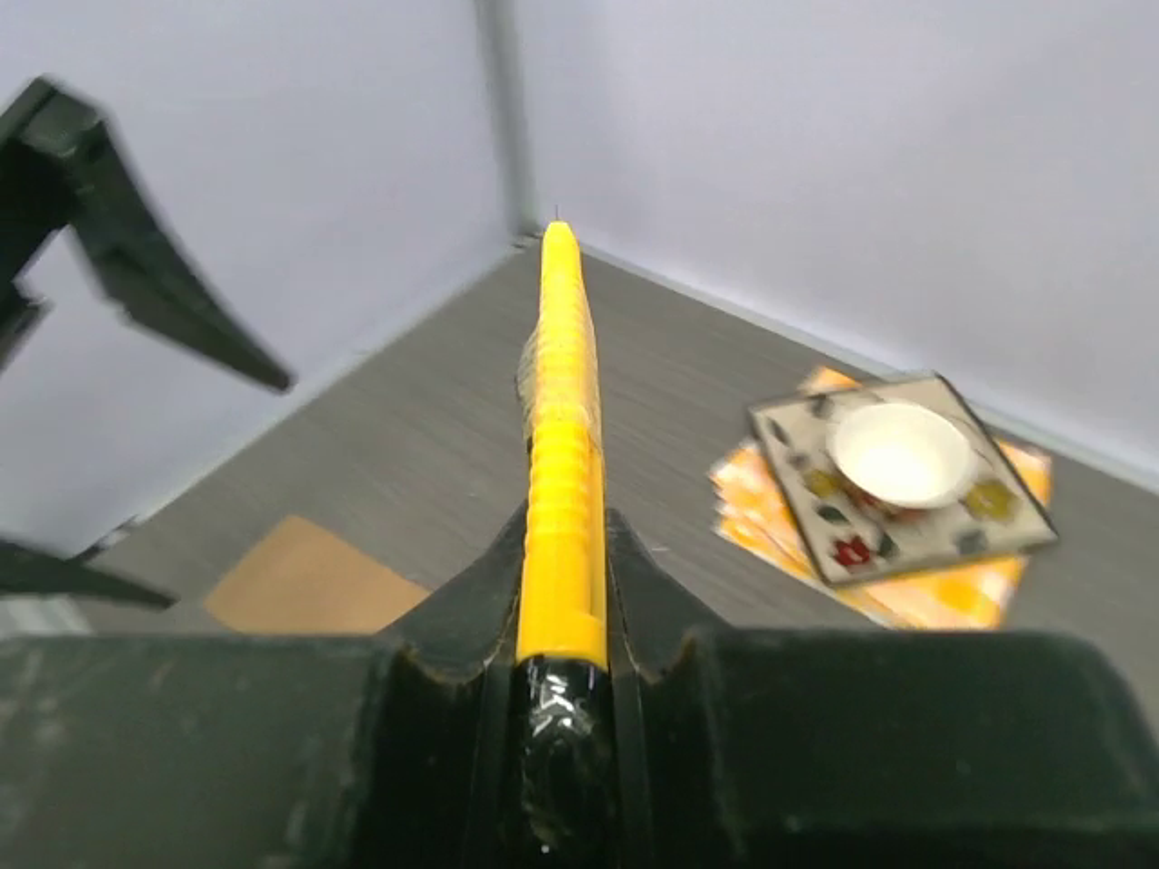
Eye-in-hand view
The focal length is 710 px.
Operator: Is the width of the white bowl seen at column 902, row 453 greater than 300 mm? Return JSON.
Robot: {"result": false}
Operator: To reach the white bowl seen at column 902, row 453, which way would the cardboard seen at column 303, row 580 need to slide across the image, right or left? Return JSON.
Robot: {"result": "right"}
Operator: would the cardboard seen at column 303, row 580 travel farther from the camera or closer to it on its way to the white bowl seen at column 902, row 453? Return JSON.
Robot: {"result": "farther"}
